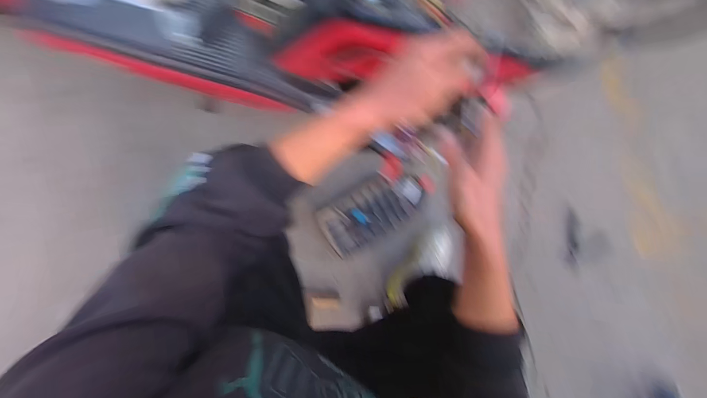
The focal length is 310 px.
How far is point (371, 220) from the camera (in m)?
0.89
